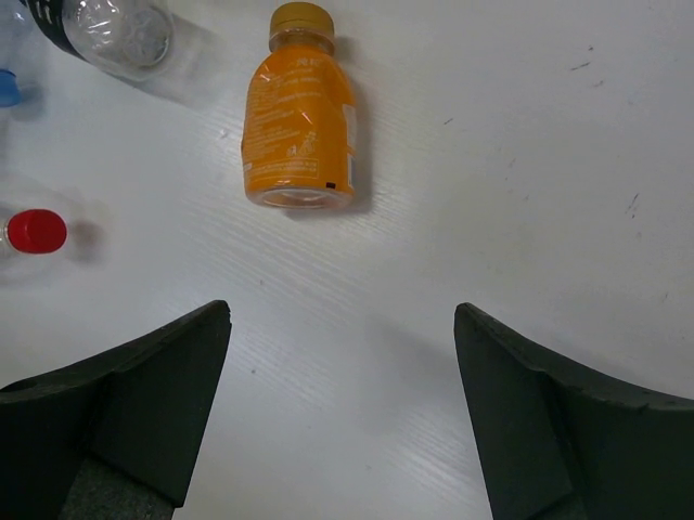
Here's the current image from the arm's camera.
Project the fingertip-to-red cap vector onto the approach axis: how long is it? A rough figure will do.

12 cm

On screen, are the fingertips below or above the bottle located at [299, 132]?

below

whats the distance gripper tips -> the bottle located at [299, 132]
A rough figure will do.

12 cm

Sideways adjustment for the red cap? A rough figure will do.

21 cm left

